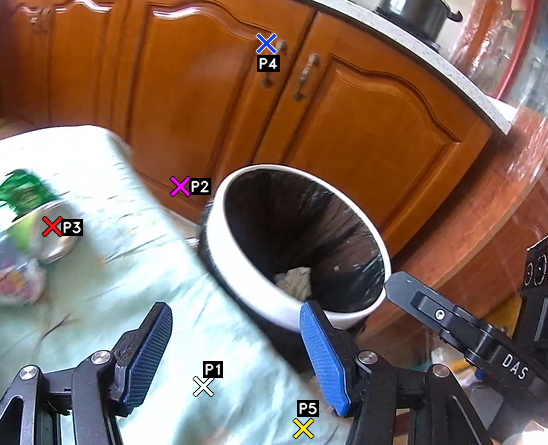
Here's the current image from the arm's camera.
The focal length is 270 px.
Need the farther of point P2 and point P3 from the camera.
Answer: point P2
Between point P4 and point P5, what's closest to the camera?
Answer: point P5
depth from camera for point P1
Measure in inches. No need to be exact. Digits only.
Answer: 6
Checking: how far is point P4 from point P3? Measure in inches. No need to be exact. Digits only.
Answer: 20
